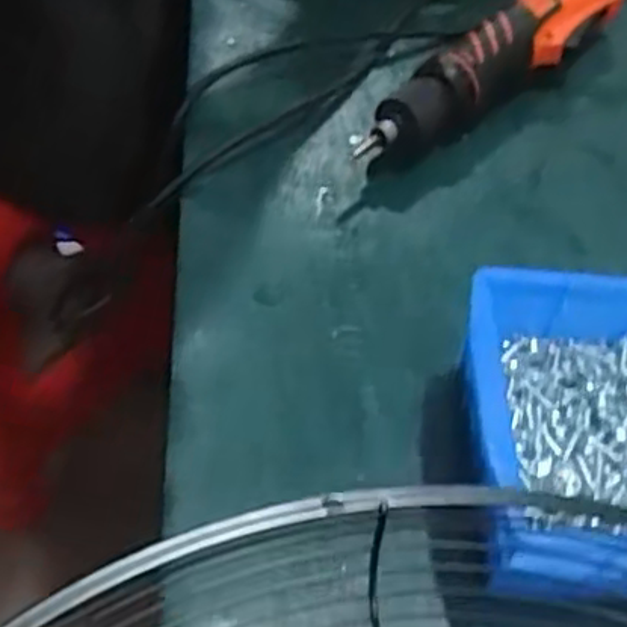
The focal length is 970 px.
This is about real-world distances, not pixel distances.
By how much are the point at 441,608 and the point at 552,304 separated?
5.79 inches

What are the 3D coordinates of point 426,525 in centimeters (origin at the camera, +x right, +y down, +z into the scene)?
(4.6, 8.6, 39.1)

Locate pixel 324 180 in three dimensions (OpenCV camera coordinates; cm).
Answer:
(0.6, -7.3, 54.2)

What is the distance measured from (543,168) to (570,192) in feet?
0.073

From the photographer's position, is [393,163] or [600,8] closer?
[393,163]

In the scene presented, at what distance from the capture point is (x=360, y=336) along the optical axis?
18.65 inches

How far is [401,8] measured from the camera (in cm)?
65.2

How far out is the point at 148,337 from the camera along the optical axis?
1065mm

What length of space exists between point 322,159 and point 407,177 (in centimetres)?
4.9

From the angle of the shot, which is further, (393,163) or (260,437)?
(393,163)

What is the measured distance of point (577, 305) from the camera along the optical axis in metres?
0.443

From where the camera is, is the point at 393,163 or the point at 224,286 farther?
the point at 393,163

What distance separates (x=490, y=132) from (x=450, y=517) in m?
0.277

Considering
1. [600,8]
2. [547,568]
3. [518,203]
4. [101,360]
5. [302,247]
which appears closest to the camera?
[547,568]

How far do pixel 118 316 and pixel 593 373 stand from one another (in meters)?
0.707

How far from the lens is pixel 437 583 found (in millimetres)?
386

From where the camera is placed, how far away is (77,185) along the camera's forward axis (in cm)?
81.5

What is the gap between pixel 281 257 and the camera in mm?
500

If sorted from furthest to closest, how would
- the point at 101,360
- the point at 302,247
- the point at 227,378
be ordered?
1. the point at 101,360
2. the point at 302,247
3. the point at 227,378

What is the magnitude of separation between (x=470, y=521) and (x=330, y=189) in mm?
218

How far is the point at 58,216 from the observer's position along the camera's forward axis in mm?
877

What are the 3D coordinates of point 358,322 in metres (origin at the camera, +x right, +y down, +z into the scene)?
(0.022, 0.005, 0.479)

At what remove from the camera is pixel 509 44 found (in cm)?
60.8
